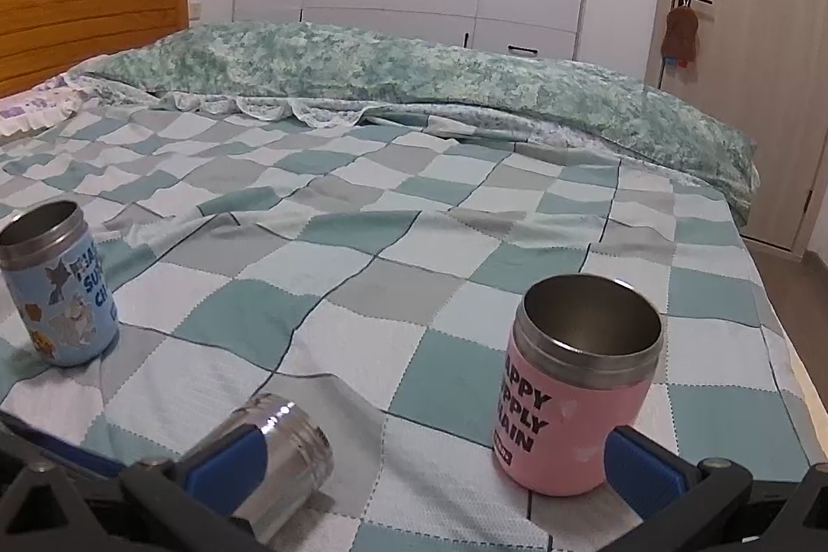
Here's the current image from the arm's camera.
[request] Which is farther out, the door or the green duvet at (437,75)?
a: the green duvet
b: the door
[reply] b
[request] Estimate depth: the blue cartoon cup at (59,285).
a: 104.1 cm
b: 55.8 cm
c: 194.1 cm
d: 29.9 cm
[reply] d
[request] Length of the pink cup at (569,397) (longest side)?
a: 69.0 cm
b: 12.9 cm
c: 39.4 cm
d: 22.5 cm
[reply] b
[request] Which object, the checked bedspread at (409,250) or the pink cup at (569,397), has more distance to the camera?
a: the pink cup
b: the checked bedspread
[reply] b
